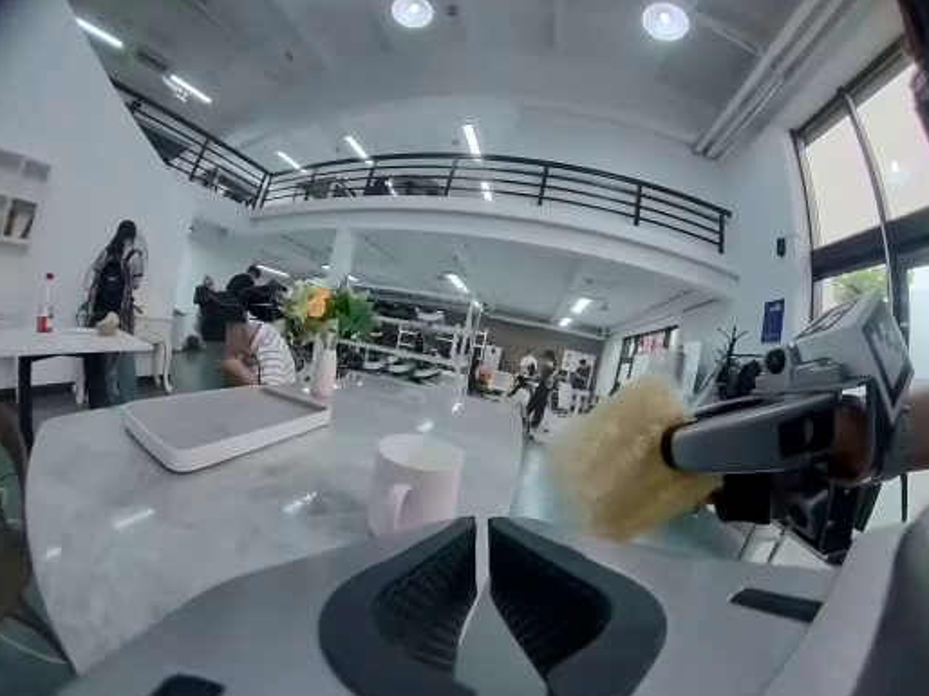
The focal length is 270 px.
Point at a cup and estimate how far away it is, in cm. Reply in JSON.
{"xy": [412, 481], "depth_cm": 21.5}
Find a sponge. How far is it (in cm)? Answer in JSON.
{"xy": [626, 460], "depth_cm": 13.8}
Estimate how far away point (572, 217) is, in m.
2.724
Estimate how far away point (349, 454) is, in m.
0.384
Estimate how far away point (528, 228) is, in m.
2.889
